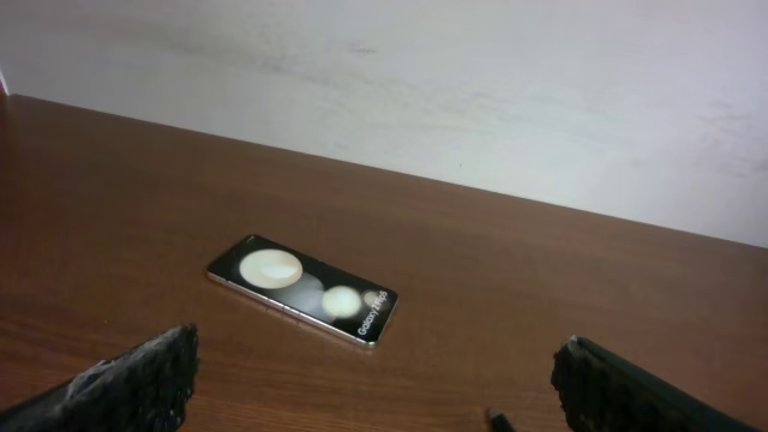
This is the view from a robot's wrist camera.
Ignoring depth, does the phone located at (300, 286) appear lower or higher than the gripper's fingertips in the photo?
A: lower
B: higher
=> B
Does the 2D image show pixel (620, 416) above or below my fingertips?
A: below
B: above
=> A
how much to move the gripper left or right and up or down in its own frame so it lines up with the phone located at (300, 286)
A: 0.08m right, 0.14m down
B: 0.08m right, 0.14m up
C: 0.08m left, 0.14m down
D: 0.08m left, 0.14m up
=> C
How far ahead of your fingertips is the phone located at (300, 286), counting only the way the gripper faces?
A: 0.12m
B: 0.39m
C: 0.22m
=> C
